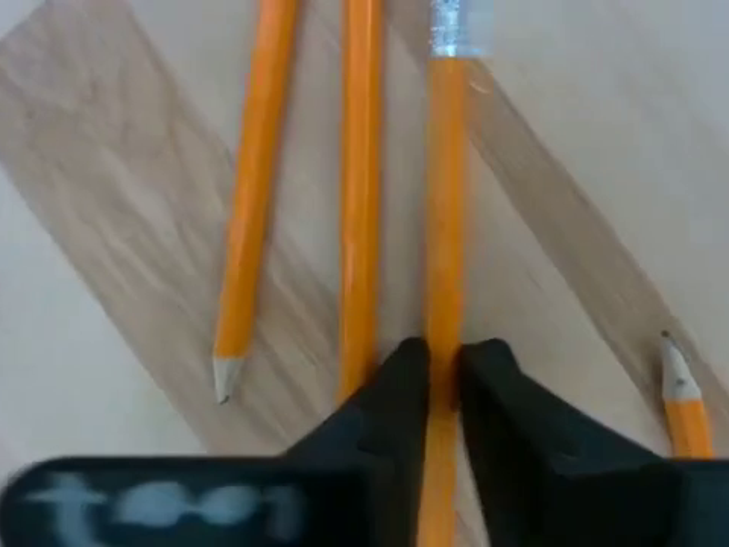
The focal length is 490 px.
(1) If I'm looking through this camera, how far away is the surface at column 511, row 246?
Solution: Around 8 cm.
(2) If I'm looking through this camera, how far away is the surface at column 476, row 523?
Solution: Around 9 cm.
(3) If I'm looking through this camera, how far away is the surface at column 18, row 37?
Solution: Around 9 cm.
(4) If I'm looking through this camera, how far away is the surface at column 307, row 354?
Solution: Around 9 cm.
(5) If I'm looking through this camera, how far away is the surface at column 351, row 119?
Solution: Around 8 cm.
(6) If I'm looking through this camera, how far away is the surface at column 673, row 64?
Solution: Around 7 cm.
